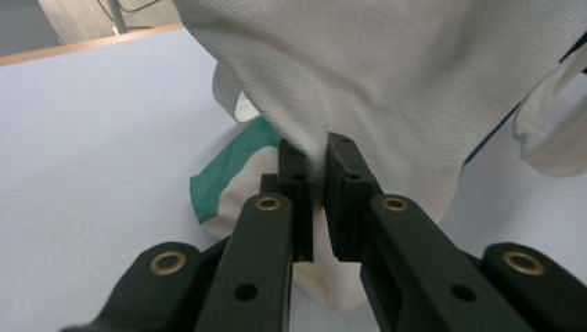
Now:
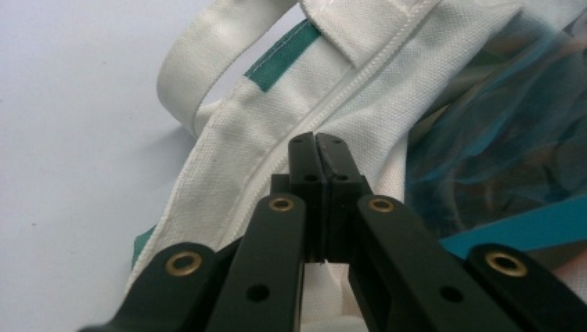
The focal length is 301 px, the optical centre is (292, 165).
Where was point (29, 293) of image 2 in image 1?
[137, 219]
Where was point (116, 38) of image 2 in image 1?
[164, 101]
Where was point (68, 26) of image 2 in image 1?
[138, 99]
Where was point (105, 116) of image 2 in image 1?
[164, 138]
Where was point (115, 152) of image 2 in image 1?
[171, 154]
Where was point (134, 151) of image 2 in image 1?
[182, 153]
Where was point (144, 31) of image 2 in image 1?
[179, 95]
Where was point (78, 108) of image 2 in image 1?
[148, 136]
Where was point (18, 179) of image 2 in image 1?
[123, 170]
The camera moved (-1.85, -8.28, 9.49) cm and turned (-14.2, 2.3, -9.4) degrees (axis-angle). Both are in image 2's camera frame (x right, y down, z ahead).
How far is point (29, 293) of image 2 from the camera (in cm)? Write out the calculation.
Match in image 1: (137, 219)
Lens distortion: small
Corrected for the turn = (137, 219) rotated by (14.2, -2.3, 9.4) degrees = (121, 117)
Disparity in y = 117 − 293 = -176 px
Pixels from centre = 117 − 165 = -48 px
Depth = (focal length × move down − pixels from centre × move ahead) ÷ disparity = (301 × (-8.28) − (-48) × 9.49) ÷ (-176) = (-2492.28 − (-455.52)) ÷ (-176) = -2036.76 ÷ (-176) = 11.6 cm
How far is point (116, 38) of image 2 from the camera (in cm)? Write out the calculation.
Match in image 1: (164, 101)
Lens distortion: small
Corrected for the turn = (164, 101) rotated by (14.2, -2.3, 9.4) degrees = (156, -10)
Disparity in y = -10 − 38 = -48 px
Pixels from centre = -10 − 165 = -175 px
Depth = (focal length × move down − pixels from centre × move ahead) ÷ disparity = (301 × (-8.28) − (-175) × 9.49) ÷ (-48) = (-2492.28 − (-1660.75)) ÷ (-48) = -831.53 ÷ (-48) = 17.3 cm
